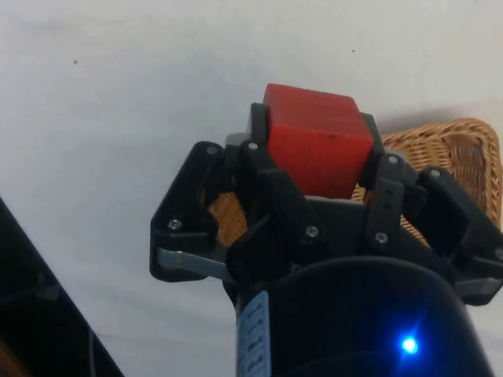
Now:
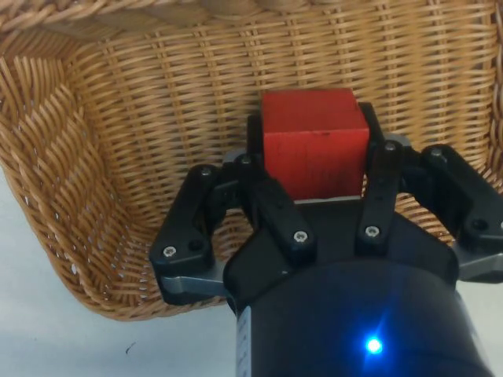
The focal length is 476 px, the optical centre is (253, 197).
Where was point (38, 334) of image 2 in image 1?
[197, 311]
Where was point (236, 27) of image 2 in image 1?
hidden
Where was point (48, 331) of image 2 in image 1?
[202, 309]
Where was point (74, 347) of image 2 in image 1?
[215, 320]
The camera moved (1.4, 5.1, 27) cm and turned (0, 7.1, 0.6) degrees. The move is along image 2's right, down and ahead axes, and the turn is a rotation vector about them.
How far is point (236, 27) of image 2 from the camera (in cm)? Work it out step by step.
Same point in image 1: hidden, so can't triangulate
Depth ~ 25.7 cm
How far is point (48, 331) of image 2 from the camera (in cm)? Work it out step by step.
Same point in image 1: (202, 309)
Lens distortion: small
Without the rotation = (202, 309) rotated by (0, -7.1, -0.6) degrees = (142, 312)
Shift in x = 142 - 48 = 94 px
Pixels from centre = 142 - 253 = -111 px
Depth = (focal length * move right - pixels from centre * move ahead) / shift = (476 * 1.4 - (-111) * 27) / 94 = (666.4 - (-2997)) / 94 = 3663.4 / 94 = 39.0 cm
